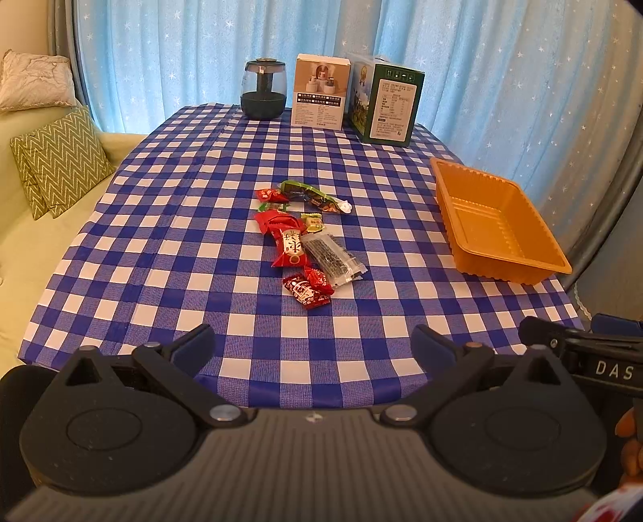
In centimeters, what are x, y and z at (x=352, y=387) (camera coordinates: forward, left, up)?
(26.0, -3.6, -12.5)

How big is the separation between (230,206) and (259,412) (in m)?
0.419

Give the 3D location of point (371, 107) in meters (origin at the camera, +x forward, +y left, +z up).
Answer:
(0.619, -0.131, 0.335)

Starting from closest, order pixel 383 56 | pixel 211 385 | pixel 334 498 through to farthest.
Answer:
pixel 334 498
pixel 211 385
pixel 383 56

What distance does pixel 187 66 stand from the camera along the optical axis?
0.920 meters

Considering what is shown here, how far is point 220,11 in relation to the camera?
75.8 cm

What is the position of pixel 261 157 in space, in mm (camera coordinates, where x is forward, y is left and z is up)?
(568, 103, 191)

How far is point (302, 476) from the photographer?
0.140 ft

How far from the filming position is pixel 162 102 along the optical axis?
1.038 metres

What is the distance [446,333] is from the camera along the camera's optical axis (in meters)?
0.315

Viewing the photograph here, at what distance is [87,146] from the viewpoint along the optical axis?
94.6 cm

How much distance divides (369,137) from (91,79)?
1.343 metres

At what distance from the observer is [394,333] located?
1.022 feet

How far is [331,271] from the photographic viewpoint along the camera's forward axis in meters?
0.350

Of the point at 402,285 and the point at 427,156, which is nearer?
the point at 402,285

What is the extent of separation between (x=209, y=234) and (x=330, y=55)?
0.825 m

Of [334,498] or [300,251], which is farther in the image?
[300,251]

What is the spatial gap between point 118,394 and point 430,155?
0.766 meters

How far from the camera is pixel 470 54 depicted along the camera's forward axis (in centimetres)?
73.9

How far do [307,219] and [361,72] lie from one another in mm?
465

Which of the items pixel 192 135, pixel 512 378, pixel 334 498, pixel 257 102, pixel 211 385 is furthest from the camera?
pixel 257 102

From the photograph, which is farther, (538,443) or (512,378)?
(512,378)

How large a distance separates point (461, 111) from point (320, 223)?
81.8 centimetres
